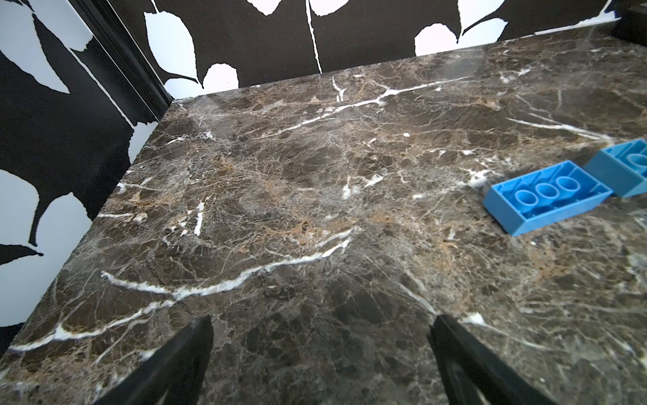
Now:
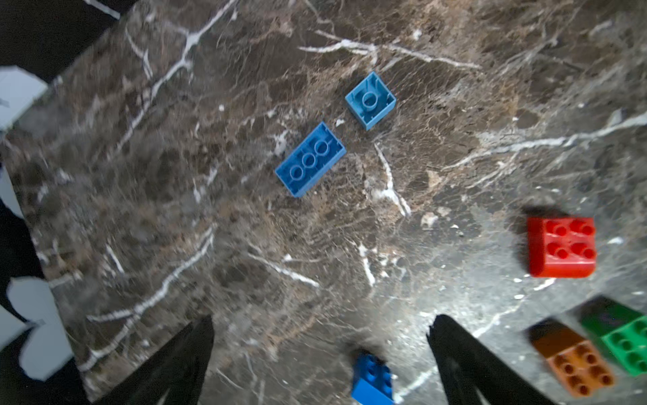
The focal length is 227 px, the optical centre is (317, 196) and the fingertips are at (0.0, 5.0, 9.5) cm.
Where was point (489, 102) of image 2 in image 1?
out of view
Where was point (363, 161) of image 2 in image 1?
[618, 231]
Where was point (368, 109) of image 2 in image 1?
[639, 168]
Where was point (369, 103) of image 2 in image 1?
[640, 163]
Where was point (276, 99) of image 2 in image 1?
[476, 144]
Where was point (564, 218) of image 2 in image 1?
out of view
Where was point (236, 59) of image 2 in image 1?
[433, 110]
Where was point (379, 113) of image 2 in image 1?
out of view
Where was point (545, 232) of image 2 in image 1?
out of view
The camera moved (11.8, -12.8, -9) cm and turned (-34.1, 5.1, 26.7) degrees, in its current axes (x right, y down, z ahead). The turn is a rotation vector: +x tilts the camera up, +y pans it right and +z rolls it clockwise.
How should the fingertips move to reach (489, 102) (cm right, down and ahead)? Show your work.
Same point in image 1: out of view, so can't triangulate
Depth by eye ~ 19.7 cm
Right of the camera ~ 14.9 cm
Down from the camera ~ -7.6 cm
From the fingertips = (right, down, depth) - fingertips = (14.9, -7.6, 19.7) - (0.0, 5.0, 9.5) = (14.9, -12.6, 10.2) cm
Between the fingers? no
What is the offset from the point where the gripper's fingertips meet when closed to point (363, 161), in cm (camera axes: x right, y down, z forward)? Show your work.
Same point in image 1: (618, 231)
Lens distortion: small
Without the rotation = (618, 231) rotated by (34.1, -5.1, -26.7) degrees = (594, -73)
Parallax in y = -73 - 161 = -234 px
Pixels from centre = -73 - 196 = -269 px
Depth = (focal length * move down - pixels from centre * move ahead) / parallax = (227 * (-12.8) - (-269) * (-9)) / (-234) = (-2905.6 - 2421) / (-234) = -5326.6 / (-234) = 22.8 cm
Right of the camera ~ 4.6 cm
Down from the camera ~ -3.3 cm
From the fingertips = (right, down, depth) - fingertips = (4.6, -3.3, 22.8) - (0.0, 5.0, 9.5) = (4.6, -8.3, 13.3) cm
Between the fingers? no
